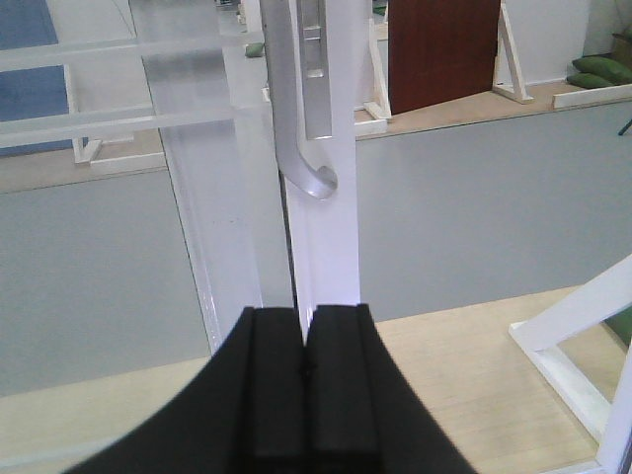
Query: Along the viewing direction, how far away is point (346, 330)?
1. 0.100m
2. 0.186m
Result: 1
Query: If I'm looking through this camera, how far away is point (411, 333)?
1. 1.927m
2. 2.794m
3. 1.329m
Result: 3
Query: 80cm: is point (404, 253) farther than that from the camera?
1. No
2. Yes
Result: 2
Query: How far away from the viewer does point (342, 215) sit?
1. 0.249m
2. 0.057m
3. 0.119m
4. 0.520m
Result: 4
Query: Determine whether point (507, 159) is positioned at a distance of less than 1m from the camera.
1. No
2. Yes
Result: 1
